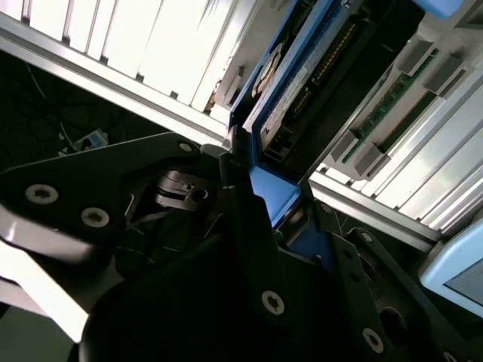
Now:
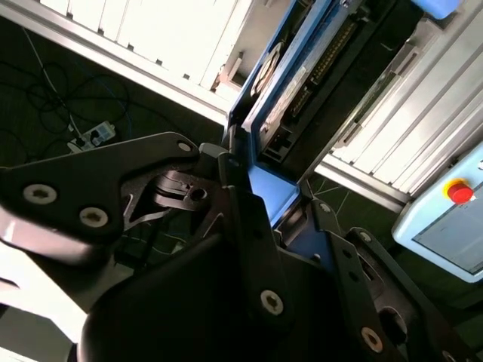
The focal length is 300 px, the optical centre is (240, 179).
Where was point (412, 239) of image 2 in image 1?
[444, 284]
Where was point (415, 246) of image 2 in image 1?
[446, 291]
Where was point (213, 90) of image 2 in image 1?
[208, 112]
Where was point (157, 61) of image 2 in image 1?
[137, 76]
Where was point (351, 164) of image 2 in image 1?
[373, 197]
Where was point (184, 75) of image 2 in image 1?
[171, 93]
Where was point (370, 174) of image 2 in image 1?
[395, 209]
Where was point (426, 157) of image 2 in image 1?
[463, 191]
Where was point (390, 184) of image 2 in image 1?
[418, 220]
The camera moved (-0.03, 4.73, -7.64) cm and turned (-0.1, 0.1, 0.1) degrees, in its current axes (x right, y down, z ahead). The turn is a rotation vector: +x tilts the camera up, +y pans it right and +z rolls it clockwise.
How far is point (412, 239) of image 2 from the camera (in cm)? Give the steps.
In image 1: (444, 284)
Lens distortion: small
Without the rotation = (444, 284) rotated by (0.1, -0.1, -0.1) degrees = (443, 283)
Disparity in y = 283 − 239 = 44 px
Pixels from centre = 283 − 179 = 104 px
Depth = (focal length × move down − pixels from centre × move ahead) / disparity = (300 × 4.73 − 104 × (-7.64)) / 44 = (1419 − (-794.56)) / 44 = 2213.56 / 44 = 50.3 cm
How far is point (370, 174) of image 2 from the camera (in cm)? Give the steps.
In image 1: (395, 209)
Lens distortion: small
Without the rotation = (395, 209) rotated by (0.1, -0.1, -0.1) degrees = (394, 208)
Disparity in y = 208 − 174 = 34 px
Pixels from centre = 208 − 179 = 29 px
Depth = (focal length × move down − pixels from centre × move ahead) / disparity = (300 × 4.73 − 29 × (-7.64)) / 34 = (1419 − (-221.56)) / 34 = 1640.56 / 34 = 48.3 cm
